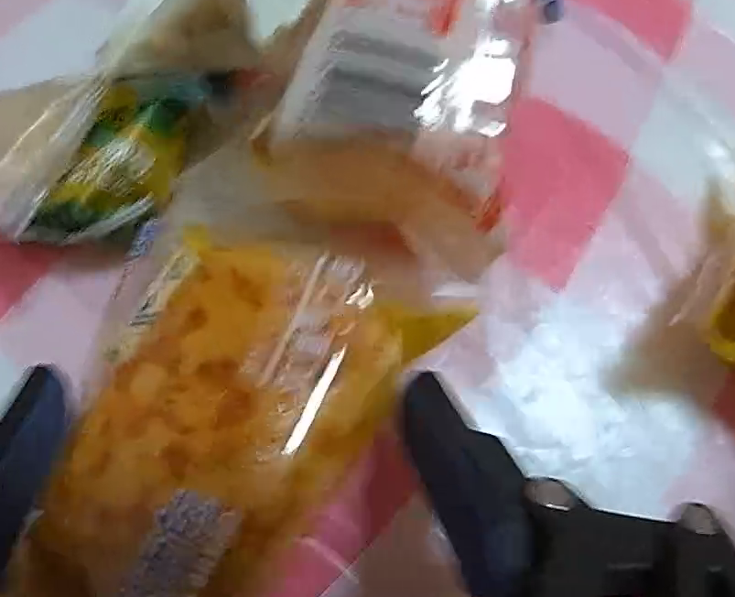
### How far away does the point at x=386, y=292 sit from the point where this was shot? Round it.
The point at x=386, y=292 has a depth from the camera of 14 centimeters.

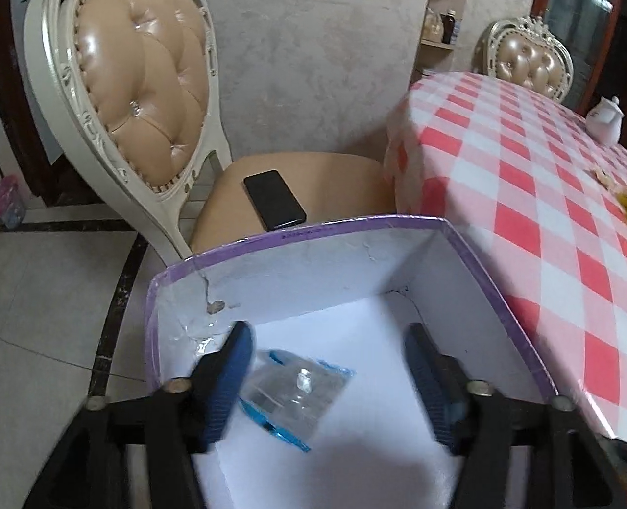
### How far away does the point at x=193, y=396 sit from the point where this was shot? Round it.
The point at x=193, y=396 has a depth from the camera of 7 centimeters.

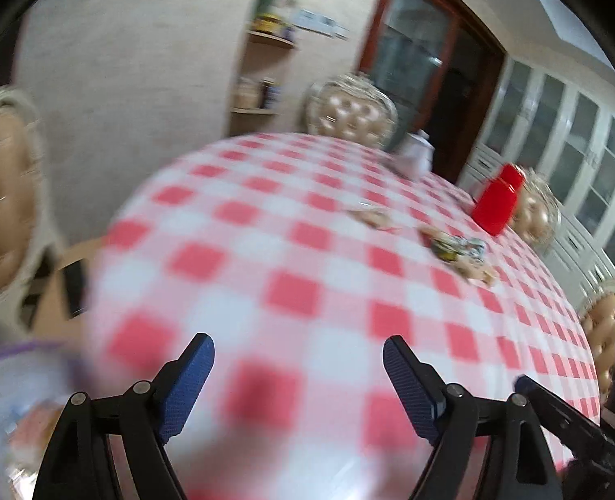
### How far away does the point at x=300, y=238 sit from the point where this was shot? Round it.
The point at x=300, y=238 has a depth from the camera of 33 centimeters.

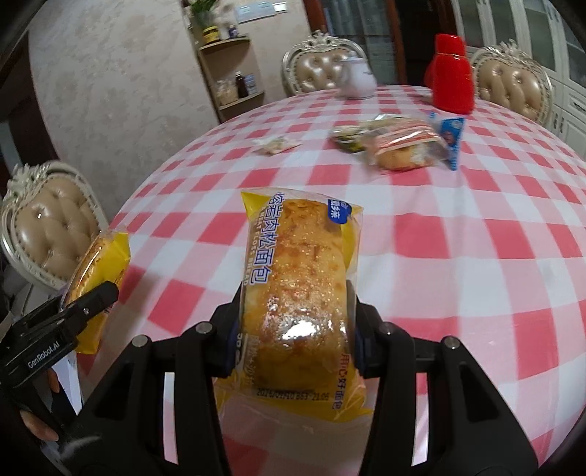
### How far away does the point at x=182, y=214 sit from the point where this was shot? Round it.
The point at x=182, y=214 has a depth from the camera of 32 centimeters.

